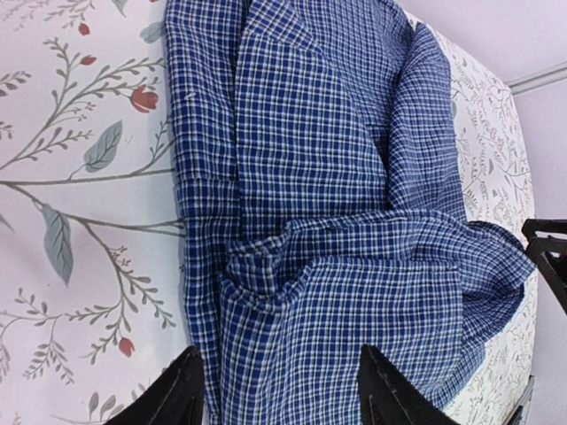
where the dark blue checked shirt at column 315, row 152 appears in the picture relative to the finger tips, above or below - above
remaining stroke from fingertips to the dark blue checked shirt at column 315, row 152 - 110 mm
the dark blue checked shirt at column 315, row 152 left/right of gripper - right
